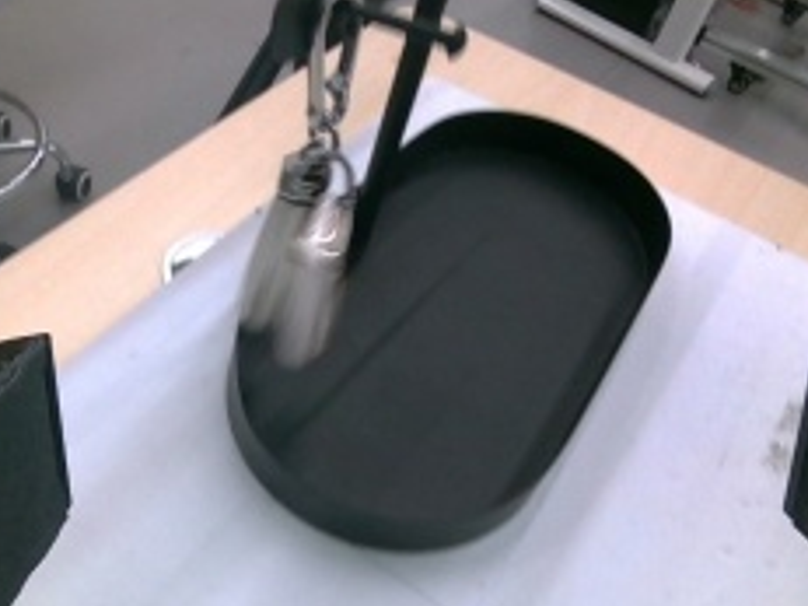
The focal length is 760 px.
Does the black tray @ x=397, y=439 stretch wider than 4 inches?
1: No 2: Yes
2
